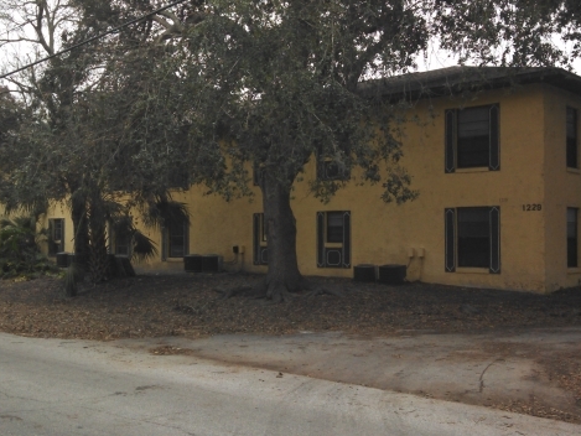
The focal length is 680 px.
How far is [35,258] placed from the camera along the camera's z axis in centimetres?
2617

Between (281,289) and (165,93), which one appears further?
(281,289)

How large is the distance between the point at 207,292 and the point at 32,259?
36.3 ft

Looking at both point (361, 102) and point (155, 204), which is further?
point (155, 204)

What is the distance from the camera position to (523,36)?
13.7m

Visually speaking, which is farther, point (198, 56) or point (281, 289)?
point (281, 289)

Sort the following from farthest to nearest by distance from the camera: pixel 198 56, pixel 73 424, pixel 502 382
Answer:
pixel 198 56 > pixel 502 382 > pixel 73 424

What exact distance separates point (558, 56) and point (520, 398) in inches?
340

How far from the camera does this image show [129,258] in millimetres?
22708

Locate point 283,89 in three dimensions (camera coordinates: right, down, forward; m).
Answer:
(-0.13, -2.21, 11.79)

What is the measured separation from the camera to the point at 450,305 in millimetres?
16273

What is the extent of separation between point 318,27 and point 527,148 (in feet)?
28.6

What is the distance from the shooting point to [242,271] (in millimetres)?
24435

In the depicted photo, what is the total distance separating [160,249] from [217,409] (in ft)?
66.4

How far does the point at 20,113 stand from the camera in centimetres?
1968

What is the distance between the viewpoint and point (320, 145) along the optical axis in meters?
13.3

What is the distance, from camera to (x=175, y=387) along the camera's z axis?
8.77 meters

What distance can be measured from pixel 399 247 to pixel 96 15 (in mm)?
10797

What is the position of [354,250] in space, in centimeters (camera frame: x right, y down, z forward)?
(204, 104, 2176)

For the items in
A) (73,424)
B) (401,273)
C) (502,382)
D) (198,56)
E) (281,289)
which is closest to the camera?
(73,424)

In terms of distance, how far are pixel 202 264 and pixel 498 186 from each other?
1099 centimetres

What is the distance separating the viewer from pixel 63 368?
32.5 ft

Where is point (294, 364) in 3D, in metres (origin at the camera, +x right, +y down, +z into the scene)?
(0.05, 2.22, 10.34)
